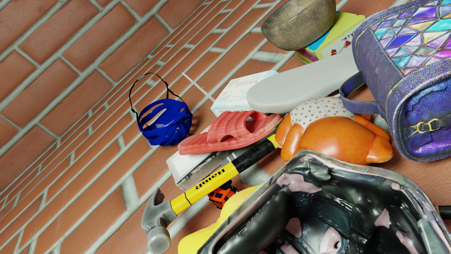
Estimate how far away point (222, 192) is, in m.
0.593
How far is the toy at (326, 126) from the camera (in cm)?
48.6
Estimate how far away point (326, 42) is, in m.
0.690
